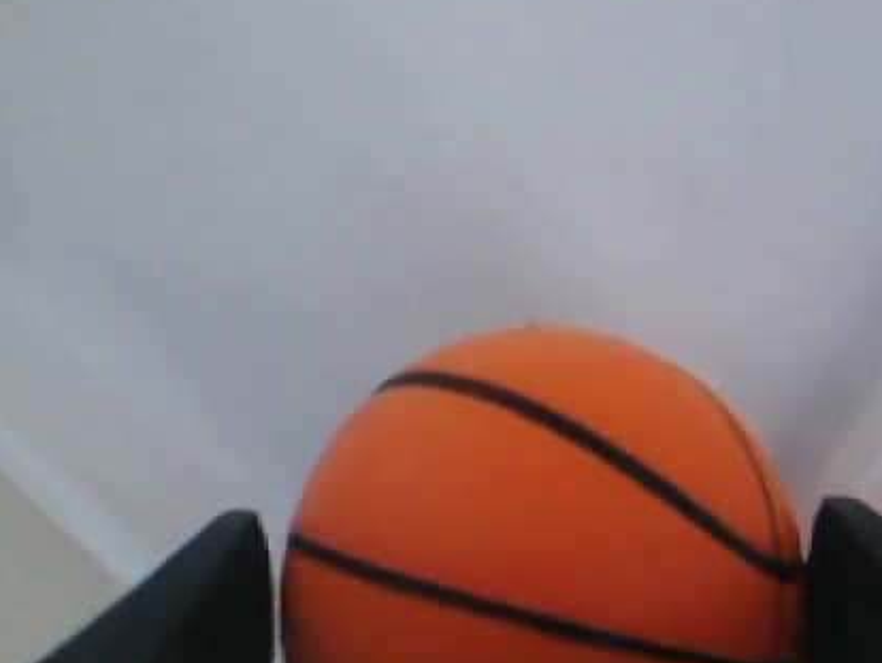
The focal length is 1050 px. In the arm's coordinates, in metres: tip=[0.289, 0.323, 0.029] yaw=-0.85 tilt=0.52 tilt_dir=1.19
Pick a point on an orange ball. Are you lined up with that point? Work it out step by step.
Orange ball: pixel (535, 472)
Spot straight below the gripper: (551, 597)
Gap right in the picture ≈ 0.003 m
Gap up in the picture ≈ 0.015 m
Picture right, in the arm's axes = (cos(yaw), sin(yaw)) = (cos(-0.85), sin(-0.85)) = (0.660, -0.751)
Picture up, in the arm's axes = (-sin(yaw), cos(yaw)) = (0.751, 0.660)
Move = gap right × picture right + gap up × picture up = 0.003 × (0.660, -0.751) + 0.015 × (0.751, 0.660) = (0.013, 0.008) m
New position = tip + move = (0.289, 0.323) + (0.013, 0.008) = (0.302, 0.331) m
Length of the move = √(0.013² + 0.008²) = 0.015 m
Lined up (within 0.02 m)? 0.015 < 0.02, so yes
